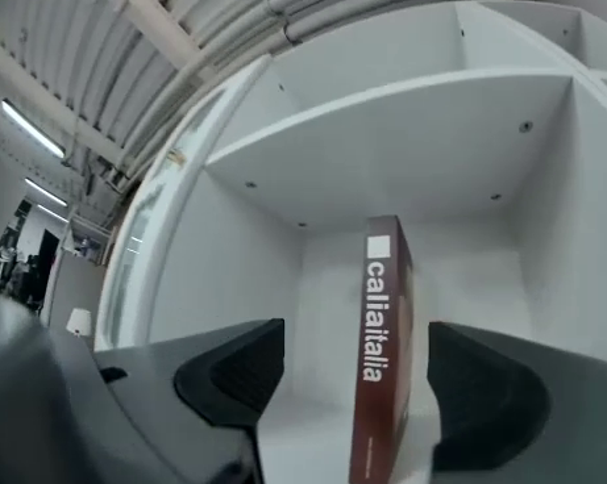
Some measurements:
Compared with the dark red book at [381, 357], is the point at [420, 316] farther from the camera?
yes
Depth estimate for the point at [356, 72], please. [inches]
12.9 in
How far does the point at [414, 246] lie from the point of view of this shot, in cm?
27.5 cm
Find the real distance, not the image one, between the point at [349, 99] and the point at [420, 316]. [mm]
281 mm
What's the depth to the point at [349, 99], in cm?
13.9 cm
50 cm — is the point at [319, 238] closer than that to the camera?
yes
